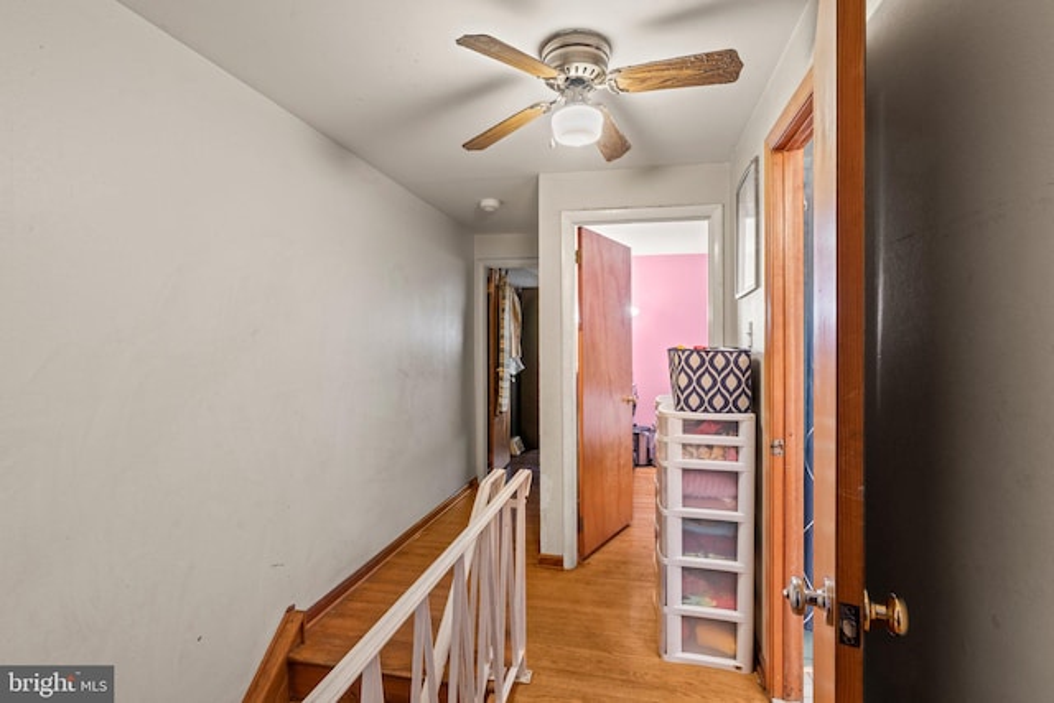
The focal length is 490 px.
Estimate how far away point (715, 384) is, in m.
1.974
